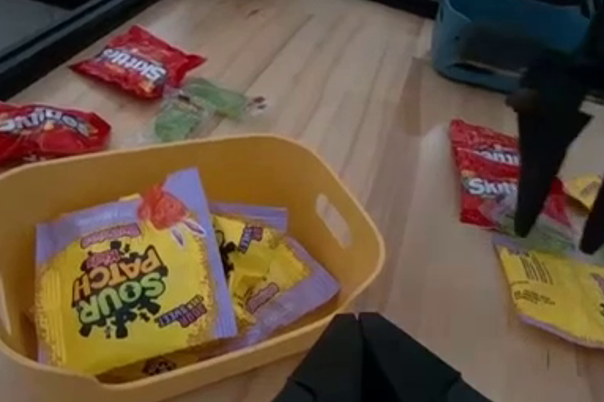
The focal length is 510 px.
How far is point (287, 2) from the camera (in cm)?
54.1
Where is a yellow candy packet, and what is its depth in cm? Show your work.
Pixel: (133, 305)
Edges: (34, 302), (216, 250)
Size in pixels = √((216 − 34)² + (302 − 250)²) = 189 px
Physical size ≈ 7.3 cm
Depth = focal length × physical size ÷ size in pixels = 510 × 7.3 ÷ 189 = 19.7 cm
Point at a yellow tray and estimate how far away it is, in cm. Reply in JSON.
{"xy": [259, 171], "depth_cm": 26.3}
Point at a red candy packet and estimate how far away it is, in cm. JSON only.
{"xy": [27, 133], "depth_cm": 29.4}
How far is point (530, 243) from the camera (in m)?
0.328
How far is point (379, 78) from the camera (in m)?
0.459
